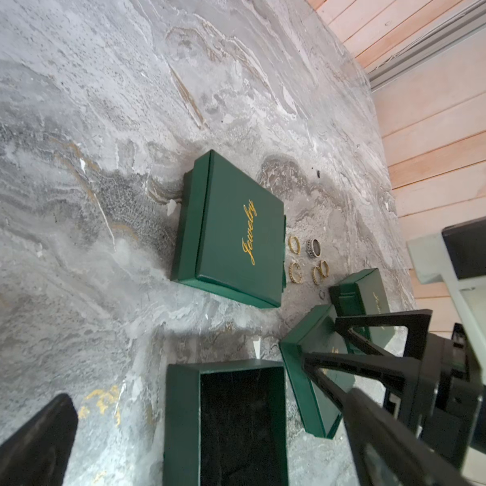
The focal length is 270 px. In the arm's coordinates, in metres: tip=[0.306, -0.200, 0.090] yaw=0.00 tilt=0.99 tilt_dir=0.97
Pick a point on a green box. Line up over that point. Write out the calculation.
Green box: at (228, 257)
Going straight down, the gripper lands at: (119, 379)
Offset right in the picture ≈ 0.049 m
Offset up in the picture ≈ 0.065 m
Picture right, in the arm's axes = (cos(yaw), sin(yaw)) = (cos(0.00), sin(0.00)) = (1.000, 0.000)
Picture up, in the arm's axes = (-sin(yaw), cos(yaw)) = (0.000, 1.000)
Move = offset right · picture right + offset up · picture up = 0.049 · (1.000, 0.000) + 0.065 · (0.000, 1.000) = (0.049, 0.065) m
Target = tip + move = (0.306, -0.200) + (0.049, 0.065) = (0.355, -0.135) m
Distance to move = √(0.049² + 0.065²) = 0.081 m
Lined up before the move (within 0.02 m)? 0.081 ≥ 0.02, so no
